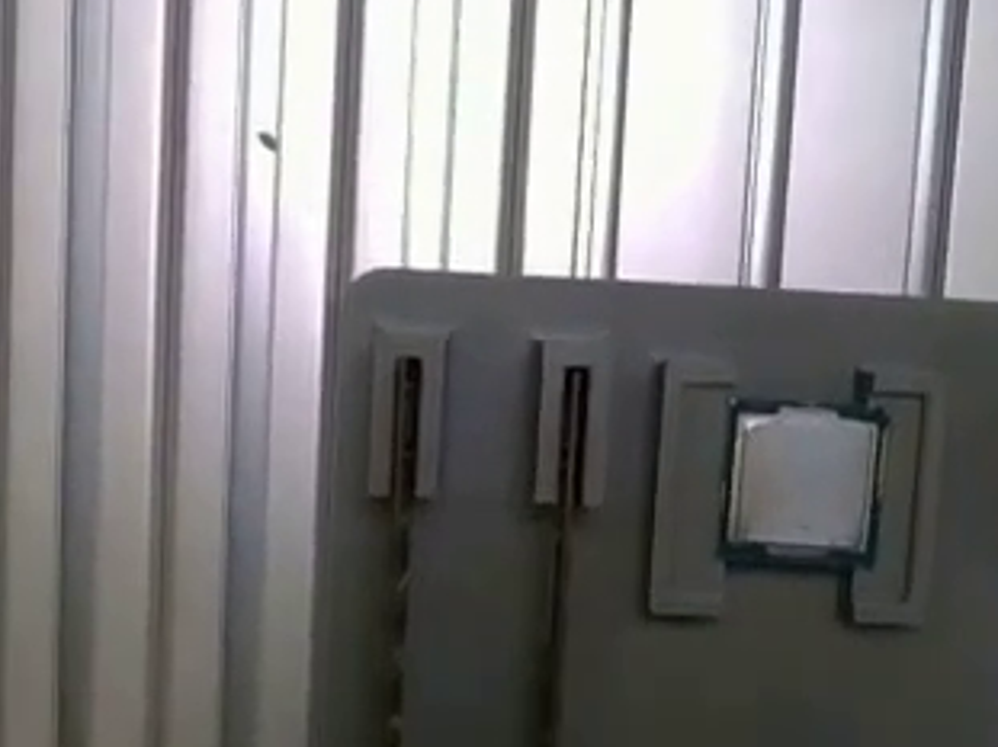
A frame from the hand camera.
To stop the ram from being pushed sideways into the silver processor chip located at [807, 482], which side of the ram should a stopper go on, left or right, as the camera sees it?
right

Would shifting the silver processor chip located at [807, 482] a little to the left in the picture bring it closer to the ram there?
yes

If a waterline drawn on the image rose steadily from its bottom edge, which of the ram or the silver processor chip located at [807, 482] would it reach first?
the ram

